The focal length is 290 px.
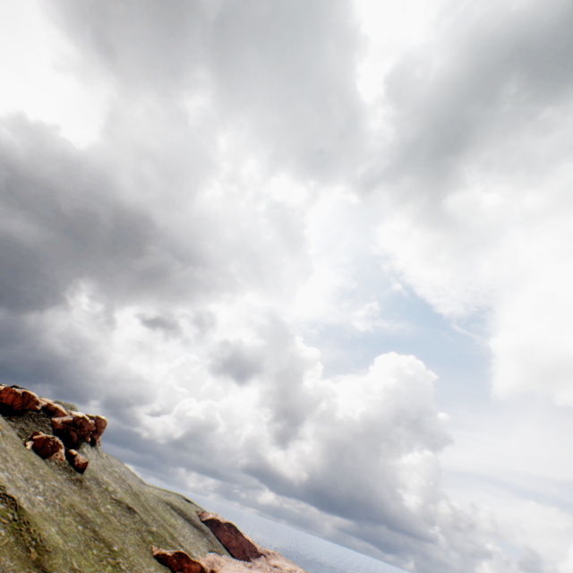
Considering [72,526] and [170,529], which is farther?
[170,529]

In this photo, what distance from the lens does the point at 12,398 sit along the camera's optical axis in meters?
64.4

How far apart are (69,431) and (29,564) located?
4559 cm

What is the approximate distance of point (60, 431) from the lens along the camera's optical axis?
66625 millimetres

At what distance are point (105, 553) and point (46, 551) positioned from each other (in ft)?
53.9

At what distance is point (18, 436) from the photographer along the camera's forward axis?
5653cm

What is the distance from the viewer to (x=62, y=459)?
6034cm

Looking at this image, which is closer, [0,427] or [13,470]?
[13,470]

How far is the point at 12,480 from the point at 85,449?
34552 mm

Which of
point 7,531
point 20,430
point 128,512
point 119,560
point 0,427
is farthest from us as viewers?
point 128,512

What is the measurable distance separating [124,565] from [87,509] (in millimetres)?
13016

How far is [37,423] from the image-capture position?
210 ft

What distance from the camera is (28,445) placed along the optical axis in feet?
187

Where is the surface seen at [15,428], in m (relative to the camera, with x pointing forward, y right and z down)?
(59.25, -56.01, 29.35)

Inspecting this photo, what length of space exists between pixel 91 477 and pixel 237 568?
1854 inches

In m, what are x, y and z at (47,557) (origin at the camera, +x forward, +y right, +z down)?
(32.78, -27.40, 30.99)

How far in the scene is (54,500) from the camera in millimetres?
47062

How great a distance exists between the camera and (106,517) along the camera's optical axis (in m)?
55.8

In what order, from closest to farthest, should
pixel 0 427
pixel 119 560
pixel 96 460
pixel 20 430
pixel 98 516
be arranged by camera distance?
pixel 119 560 < pixel 0 427 < pixel 98 516 < pixel 20 430 < pixel 96 460

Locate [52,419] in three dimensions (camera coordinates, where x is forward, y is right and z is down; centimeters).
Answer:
(6756, -5521, 3135)

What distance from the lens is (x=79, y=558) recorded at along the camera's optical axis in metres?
38.3

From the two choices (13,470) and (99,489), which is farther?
(99,489)

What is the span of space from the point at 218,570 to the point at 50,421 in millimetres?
55478
